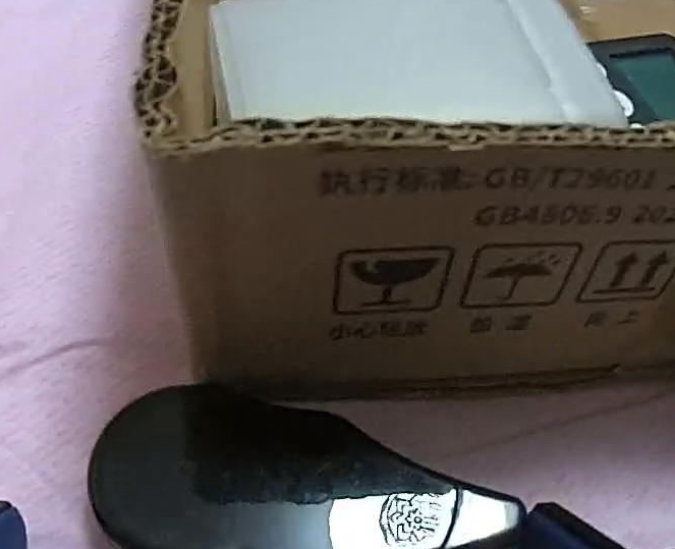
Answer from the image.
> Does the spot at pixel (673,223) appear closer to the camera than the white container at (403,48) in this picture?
yep
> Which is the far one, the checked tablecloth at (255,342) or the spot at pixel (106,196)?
checked tablecloth not found
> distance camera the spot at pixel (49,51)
about 23.8 centimeters
